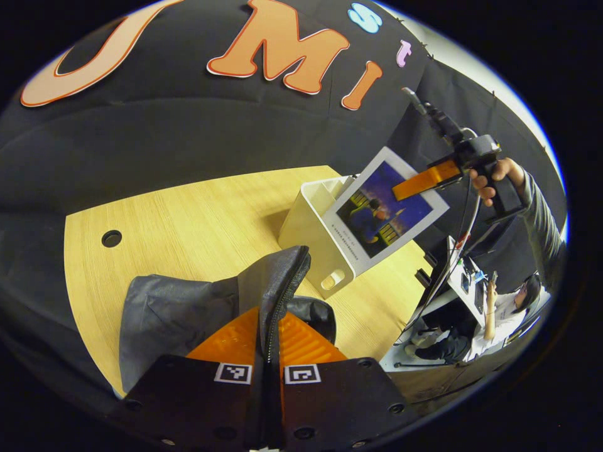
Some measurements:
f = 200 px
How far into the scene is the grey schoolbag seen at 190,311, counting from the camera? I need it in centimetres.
~30.4 centimetres.
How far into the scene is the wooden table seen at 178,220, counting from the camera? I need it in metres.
~0.481 metres.
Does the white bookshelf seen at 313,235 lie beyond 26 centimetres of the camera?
Yes.
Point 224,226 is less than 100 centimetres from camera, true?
Yes.
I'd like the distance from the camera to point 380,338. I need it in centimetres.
~46.7 centimetres.
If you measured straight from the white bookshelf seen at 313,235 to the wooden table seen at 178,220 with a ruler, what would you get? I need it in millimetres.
~369 millimetres.
